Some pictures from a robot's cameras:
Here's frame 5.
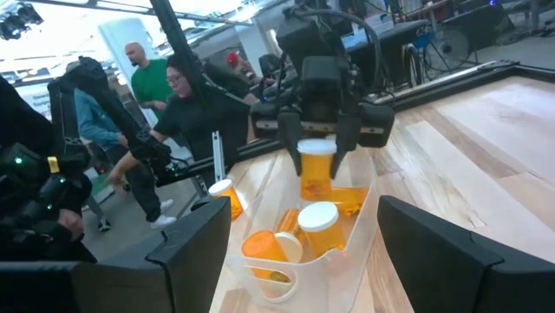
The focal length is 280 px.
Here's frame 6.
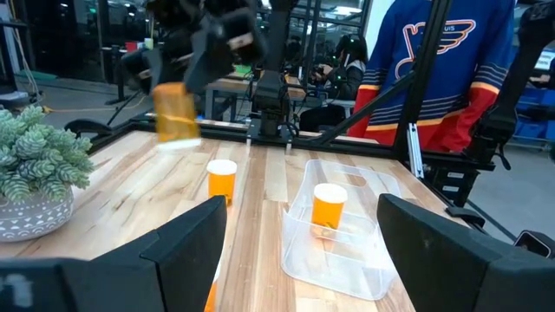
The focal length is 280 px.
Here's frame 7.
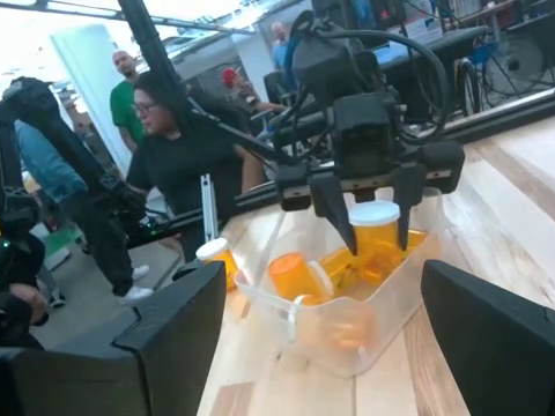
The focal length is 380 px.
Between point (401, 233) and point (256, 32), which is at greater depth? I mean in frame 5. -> Point (256, 32)
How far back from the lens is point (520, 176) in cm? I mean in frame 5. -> 34.4 centimeters
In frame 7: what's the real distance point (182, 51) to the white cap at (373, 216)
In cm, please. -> 436.5 centimeters
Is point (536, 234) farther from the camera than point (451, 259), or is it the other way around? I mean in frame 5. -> Point (536, 234)
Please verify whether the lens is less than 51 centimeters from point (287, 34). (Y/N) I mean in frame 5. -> Y
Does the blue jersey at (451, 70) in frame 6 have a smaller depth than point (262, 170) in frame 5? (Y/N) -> N
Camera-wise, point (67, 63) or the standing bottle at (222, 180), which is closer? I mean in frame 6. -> The standing bottle at (222, 180)
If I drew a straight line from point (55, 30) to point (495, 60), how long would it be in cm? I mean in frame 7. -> 400.3 centimeters
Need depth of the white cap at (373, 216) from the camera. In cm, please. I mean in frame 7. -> 32.5 centimeters
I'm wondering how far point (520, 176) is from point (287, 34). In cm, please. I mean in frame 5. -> 33.6 centimeters
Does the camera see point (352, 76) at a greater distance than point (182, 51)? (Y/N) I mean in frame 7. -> N
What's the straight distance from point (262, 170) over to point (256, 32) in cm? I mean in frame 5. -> 421.9 centimeters
